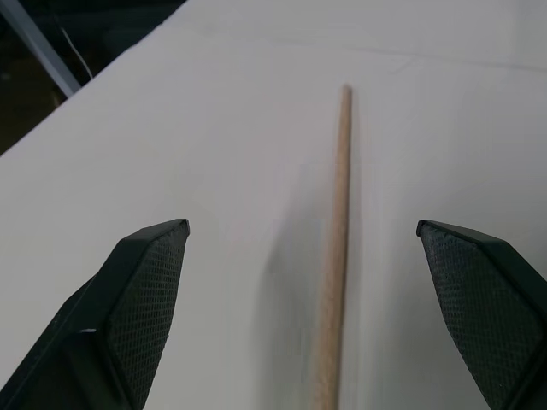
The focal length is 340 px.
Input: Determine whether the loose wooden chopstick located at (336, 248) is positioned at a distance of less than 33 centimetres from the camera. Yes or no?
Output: Yes
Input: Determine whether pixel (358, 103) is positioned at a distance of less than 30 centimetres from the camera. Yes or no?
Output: Yes
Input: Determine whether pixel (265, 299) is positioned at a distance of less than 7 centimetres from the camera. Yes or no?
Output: No
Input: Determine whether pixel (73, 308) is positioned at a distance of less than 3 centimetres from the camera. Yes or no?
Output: No
